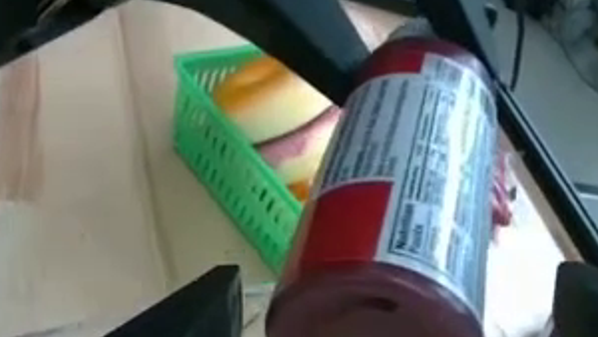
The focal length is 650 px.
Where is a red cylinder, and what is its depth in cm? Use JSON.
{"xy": [377, 332], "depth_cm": 9.6}
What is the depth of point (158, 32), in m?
0.459
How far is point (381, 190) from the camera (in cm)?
10.7
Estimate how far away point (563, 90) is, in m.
3.087
